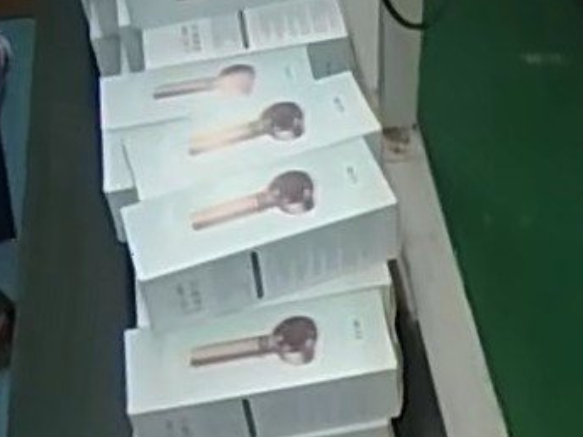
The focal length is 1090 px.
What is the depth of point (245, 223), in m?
0.65
